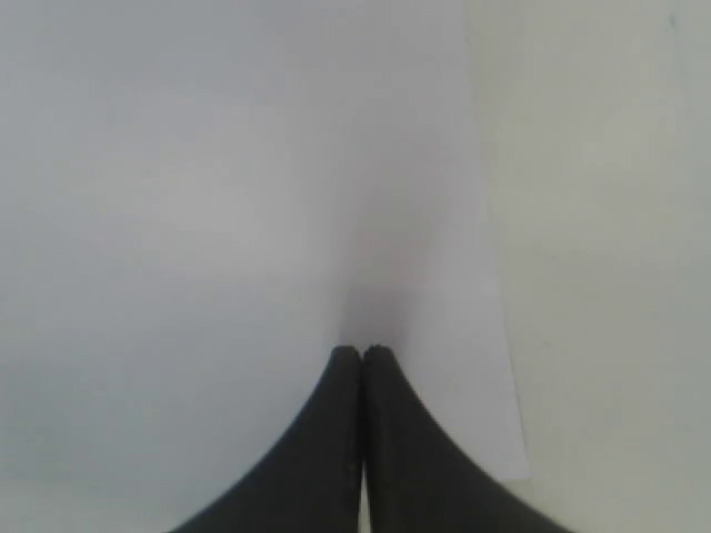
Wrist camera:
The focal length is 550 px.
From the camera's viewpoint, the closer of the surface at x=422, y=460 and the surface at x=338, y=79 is the surface at x=422, y=460.
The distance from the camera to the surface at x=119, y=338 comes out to 12.6 centimeters.
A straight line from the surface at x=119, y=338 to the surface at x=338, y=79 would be 8.1 centimeters long.
